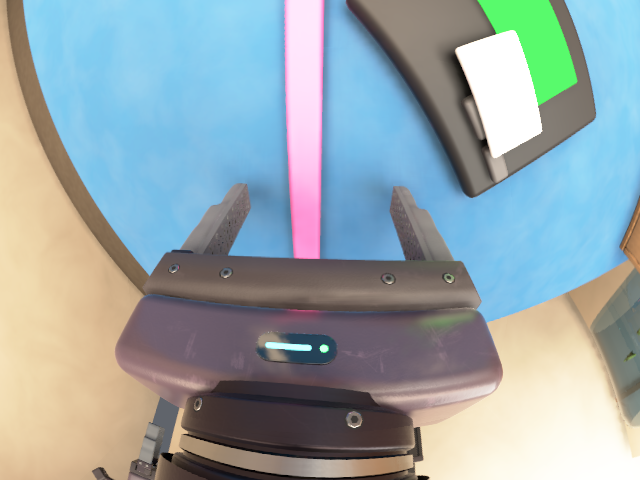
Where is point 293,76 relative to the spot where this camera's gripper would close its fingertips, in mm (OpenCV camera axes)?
(-15, -65, -42)

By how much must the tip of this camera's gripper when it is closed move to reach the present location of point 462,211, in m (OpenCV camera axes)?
(0.118, 0.006, 0.017)

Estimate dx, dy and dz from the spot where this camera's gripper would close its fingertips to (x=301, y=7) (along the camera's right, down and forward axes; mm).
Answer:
(-10, -99, -69)

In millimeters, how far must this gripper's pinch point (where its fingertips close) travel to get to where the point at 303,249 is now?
55

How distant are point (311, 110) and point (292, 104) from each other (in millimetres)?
12

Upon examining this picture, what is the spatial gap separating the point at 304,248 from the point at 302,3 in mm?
175

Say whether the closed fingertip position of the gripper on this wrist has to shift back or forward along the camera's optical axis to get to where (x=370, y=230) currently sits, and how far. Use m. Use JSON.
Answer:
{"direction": "forward", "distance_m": 0.034}

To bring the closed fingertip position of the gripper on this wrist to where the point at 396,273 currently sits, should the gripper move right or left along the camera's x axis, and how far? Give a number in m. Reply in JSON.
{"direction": "right", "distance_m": 0.024}

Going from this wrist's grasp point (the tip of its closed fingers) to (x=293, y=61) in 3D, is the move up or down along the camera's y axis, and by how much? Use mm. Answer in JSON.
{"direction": "up", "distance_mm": 72}

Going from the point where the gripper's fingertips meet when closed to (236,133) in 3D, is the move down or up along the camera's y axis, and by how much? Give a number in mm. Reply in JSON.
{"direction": "up", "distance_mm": 43}

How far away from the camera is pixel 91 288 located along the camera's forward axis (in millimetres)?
1120

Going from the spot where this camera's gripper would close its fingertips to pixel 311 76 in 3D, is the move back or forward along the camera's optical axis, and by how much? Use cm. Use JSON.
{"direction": "back", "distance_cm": 4.2}

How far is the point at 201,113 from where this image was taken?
139 millimetres

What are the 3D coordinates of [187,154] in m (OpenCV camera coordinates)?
(-0.099, -0.064, 0.158)

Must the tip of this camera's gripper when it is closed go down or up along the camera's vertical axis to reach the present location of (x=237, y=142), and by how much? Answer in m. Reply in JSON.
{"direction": "up", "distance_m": 0.038}

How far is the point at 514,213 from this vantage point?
0.175 meters

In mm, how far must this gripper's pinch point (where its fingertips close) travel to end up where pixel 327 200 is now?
20

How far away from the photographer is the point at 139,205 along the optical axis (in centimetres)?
18.7

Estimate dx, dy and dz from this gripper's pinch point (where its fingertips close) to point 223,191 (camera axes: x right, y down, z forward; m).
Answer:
(-0.074, -0.008, 0.017)
